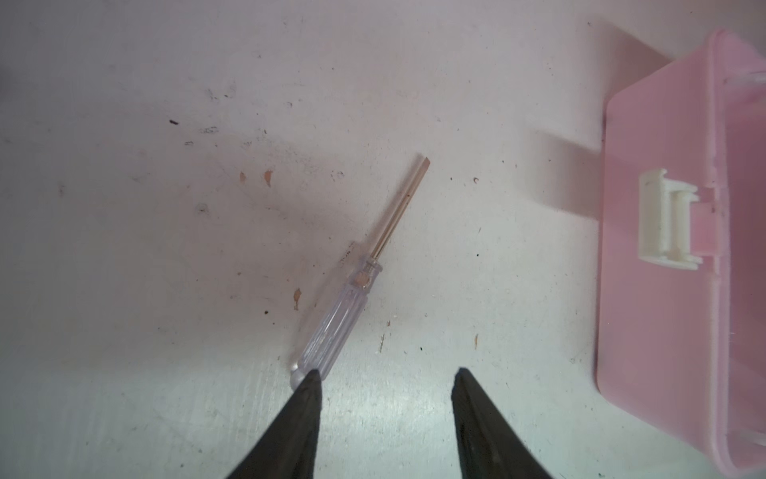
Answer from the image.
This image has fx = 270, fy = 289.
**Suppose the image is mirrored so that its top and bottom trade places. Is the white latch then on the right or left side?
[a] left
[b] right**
b

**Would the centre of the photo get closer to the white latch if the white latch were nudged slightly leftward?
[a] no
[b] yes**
b

